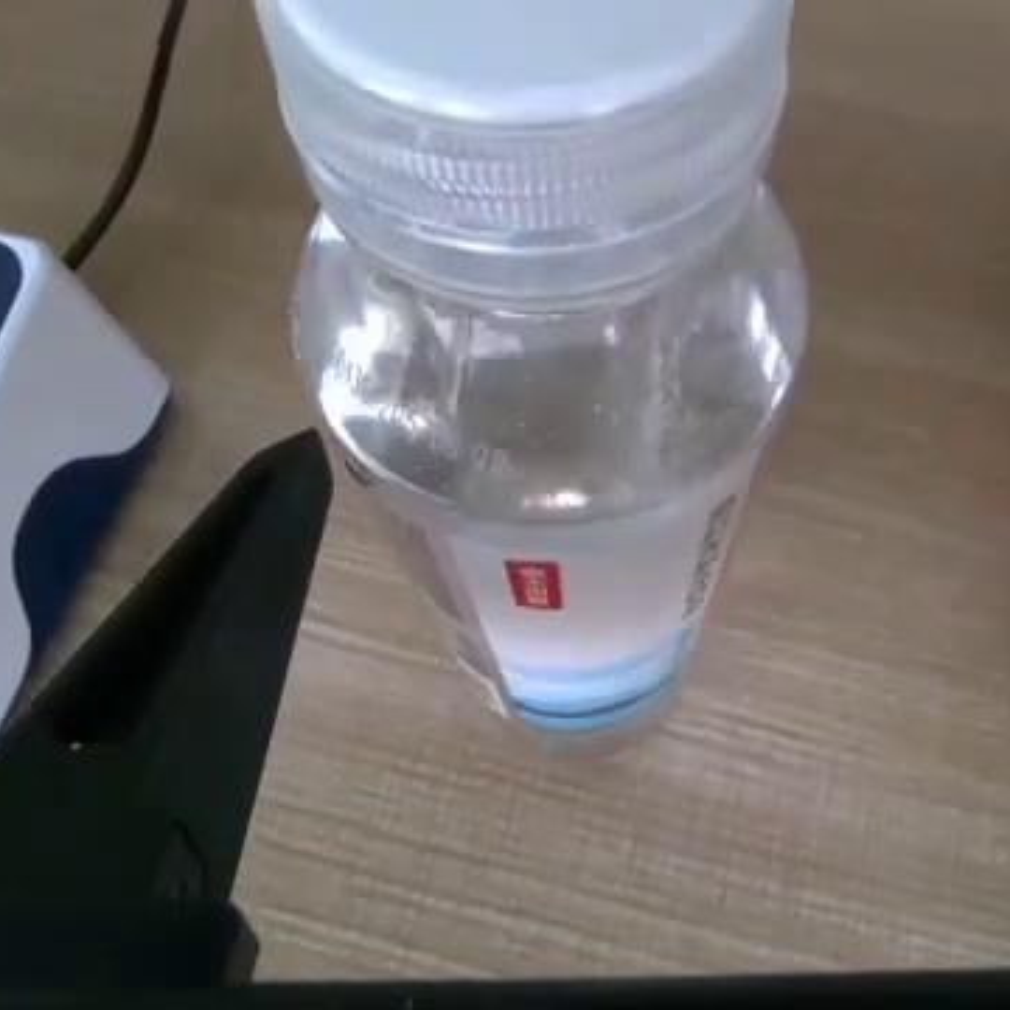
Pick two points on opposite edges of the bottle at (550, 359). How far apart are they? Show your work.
True size ≈ 5.5 cm
Edge pixels: (307, 371), (803, 347)
Size in the image = √((803 − 307)² + (371 − 347)²) = 497 px
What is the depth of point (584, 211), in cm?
7.2
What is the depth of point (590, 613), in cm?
12.0
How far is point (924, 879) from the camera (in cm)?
21.9
